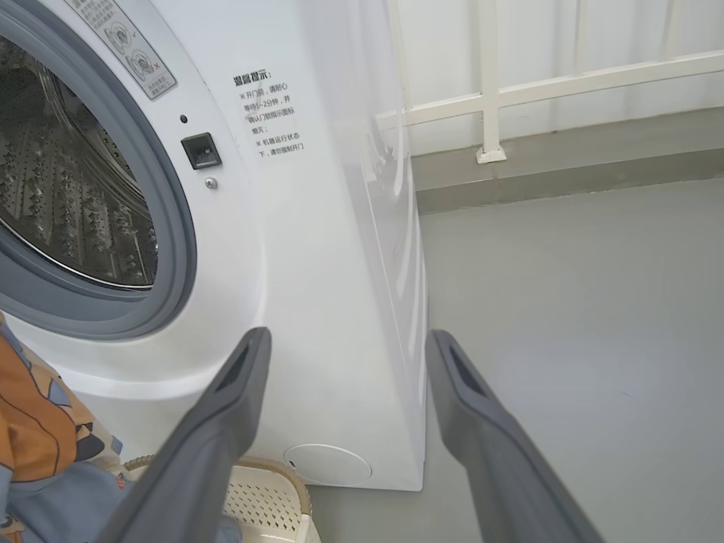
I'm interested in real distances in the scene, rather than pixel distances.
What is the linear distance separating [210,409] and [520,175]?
37.78 inches

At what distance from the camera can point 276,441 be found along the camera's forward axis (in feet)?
1.40

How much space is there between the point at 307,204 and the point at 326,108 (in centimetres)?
5.8

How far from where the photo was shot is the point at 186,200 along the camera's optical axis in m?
0.28

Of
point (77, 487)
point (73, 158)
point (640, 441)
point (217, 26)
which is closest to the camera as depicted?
point (217, 26)

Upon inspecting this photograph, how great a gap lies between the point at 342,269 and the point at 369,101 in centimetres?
13.7

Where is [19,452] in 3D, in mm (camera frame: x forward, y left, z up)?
(202, 194, -103)

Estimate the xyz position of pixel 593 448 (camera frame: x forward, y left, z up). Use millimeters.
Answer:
(482, -279, -214)

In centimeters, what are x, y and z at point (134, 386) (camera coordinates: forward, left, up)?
(42.2, 25.7, -13.1)

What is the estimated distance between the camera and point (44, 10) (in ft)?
0.68

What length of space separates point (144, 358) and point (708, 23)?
1210 mm

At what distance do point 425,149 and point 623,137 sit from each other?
461 mm

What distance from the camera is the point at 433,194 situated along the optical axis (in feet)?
3.14

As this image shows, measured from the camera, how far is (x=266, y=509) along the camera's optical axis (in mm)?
435

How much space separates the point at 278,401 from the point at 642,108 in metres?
1.12

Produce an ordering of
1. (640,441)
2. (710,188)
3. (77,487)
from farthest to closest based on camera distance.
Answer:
(710,188) → (640,441) → (77,487)

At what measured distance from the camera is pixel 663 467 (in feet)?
1.47

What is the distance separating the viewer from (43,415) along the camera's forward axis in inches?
8.80

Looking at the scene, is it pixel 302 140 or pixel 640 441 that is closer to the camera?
pixel 302 140

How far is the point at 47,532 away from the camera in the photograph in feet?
0.81

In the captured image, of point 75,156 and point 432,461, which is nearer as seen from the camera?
point 432,461

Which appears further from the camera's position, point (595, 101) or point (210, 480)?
point (595, 101)

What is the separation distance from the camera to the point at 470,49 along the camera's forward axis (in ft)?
2.89
